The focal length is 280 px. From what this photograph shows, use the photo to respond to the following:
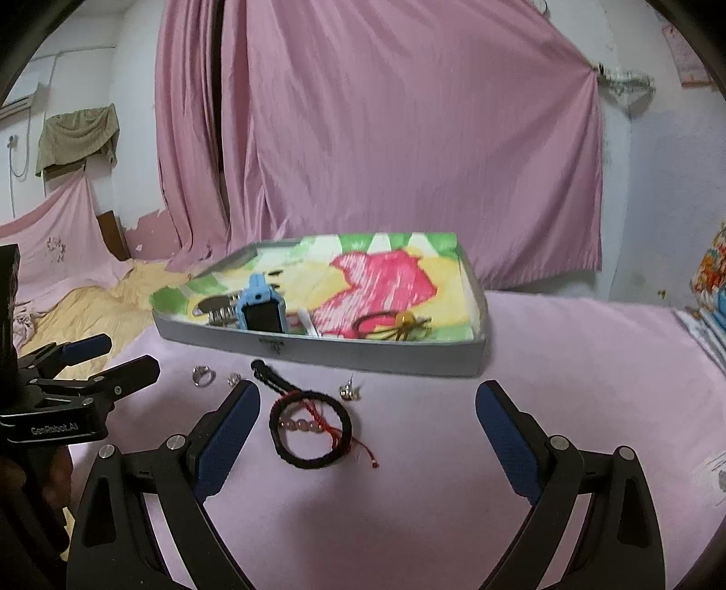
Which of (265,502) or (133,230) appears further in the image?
(133,230)

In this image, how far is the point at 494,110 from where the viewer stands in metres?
0.730

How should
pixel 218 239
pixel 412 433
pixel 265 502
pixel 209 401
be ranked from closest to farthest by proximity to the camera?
pixel 265 502
pixel 412 433
pixel 209 401
pixel 218 239

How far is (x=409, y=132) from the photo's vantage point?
84.6 centimetres

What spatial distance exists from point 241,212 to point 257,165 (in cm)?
21.3

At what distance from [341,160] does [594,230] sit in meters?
1.040

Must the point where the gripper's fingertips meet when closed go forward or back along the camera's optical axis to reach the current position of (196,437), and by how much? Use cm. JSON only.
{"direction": "back", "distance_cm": 6.2}

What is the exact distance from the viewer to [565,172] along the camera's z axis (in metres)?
0.730

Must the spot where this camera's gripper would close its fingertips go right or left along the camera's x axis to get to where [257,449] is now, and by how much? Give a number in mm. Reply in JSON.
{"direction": "left", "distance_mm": 71}

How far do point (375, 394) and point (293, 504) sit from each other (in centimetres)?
9.8

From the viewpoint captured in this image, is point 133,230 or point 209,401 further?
point 133,230

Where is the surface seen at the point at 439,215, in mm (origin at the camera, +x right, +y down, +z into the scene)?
(267, -329, 950)

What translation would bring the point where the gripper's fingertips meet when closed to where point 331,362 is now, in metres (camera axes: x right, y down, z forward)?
(-0.028, 0.008, 0.087)

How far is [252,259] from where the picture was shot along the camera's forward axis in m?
0.444

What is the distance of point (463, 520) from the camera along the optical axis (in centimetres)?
10.7

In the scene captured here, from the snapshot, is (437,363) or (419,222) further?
(419,222)

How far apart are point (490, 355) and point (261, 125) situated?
43.80 inches

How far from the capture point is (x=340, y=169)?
935mm

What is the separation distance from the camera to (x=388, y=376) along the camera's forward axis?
0.209 m

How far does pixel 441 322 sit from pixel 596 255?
3.546 feet

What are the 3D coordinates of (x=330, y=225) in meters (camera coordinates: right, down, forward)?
(-0.129, -0.302, 1.010)

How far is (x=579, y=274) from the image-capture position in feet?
3.246

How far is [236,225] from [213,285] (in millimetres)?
877

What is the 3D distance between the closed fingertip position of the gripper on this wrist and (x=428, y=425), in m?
0.069

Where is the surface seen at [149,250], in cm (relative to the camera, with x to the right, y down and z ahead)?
(-170.9, -44.4, 170.1)

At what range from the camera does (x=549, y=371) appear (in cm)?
19.3

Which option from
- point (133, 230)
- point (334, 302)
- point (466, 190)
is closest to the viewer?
point (334, 302)
